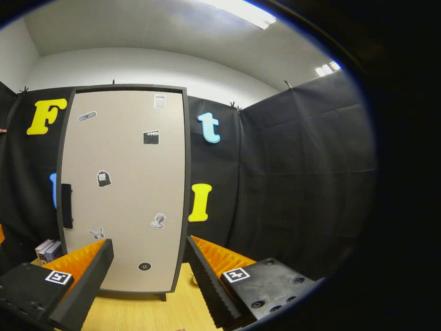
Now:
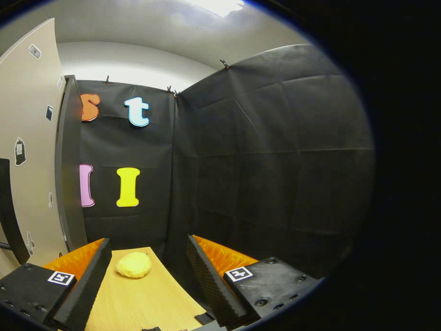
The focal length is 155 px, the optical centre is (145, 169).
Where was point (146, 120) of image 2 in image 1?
[217, 137]
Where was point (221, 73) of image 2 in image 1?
[285, 94]
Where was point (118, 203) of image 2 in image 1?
[189, 218]
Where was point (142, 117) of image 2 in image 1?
[214, 133]
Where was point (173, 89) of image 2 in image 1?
[236, 105]
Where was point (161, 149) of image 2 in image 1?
[231, 165]
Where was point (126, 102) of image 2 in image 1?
[199, 117]
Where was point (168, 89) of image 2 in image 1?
[232, 104]
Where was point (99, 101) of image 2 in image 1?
hidden
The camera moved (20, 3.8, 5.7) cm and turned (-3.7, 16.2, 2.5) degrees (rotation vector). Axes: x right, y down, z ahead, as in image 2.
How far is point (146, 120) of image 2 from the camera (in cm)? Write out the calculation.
Same point in image 1: (217, 137)
Lens distortion: too large to triangulate
Estimated depth ≈ 102.2 cm
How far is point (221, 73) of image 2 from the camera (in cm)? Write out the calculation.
Same point in image 1: (285, 94)
Lens distortion: too large to triangulate
Estimated depth ≈ 61.4 cm
